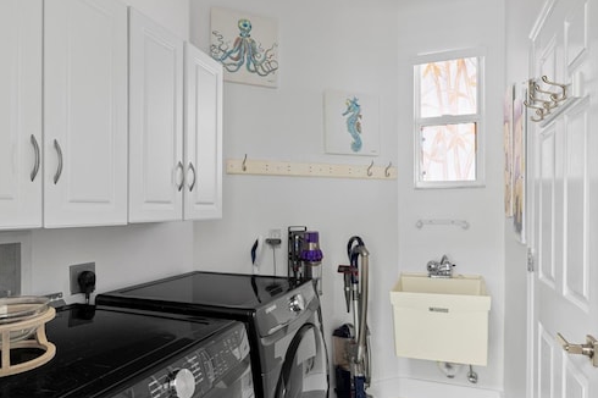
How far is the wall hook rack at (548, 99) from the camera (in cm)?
153.4
